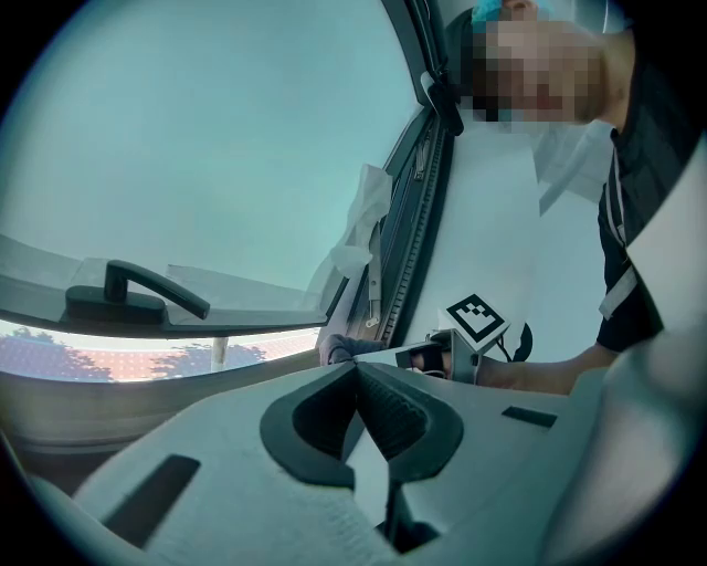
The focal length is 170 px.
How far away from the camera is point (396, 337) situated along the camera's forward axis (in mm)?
370

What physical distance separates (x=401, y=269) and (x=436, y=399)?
0.314 meters

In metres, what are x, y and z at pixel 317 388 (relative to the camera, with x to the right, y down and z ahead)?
(-0.017, 0.052, 0.072)

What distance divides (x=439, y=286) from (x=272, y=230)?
362mm

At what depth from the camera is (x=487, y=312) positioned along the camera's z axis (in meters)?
0.163

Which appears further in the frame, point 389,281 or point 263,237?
point 389,281

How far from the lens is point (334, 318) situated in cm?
45.5

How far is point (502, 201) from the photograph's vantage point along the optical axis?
306mm

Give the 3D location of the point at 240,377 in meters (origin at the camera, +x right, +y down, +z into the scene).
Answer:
(-0.146, 0.125, 0.173)

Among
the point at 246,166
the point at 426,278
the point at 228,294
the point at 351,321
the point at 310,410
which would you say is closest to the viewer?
the point at 310,410

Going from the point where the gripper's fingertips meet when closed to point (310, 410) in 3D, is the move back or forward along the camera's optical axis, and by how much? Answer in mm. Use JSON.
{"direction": "back", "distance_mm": 46}

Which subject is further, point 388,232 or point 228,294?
point 388,232

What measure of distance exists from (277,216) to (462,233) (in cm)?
39.7

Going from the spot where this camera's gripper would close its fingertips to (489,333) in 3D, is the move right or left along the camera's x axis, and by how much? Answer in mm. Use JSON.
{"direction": "right", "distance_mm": 137}

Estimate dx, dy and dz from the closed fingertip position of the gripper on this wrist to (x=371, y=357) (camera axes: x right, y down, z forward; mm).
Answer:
(12, 31, 62)

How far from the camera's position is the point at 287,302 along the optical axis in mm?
341

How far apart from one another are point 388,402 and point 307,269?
310mm

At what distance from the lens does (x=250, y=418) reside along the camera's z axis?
47 millimetres

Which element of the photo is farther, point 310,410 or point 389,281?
point 389,281

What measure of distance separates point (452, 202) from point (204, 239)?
516 mm

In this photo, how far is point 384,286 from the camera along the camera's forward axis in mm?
383

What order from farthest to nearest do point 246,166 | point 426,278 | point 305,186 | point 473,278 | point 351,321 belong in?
point 351,321 > point 426,278 > point 473,278 > point 305,186 > point 246,166

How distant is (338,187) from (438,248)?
0.888 feet

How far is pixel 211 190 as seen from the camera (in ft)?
0.492

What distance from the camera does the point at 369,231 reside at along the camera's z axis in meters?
0.368

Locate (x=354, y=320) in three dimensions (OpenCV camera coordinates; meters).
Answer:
(0.002, 0.104, 0.431)

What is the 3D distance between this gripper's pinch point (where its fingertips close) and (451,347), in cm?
9.7
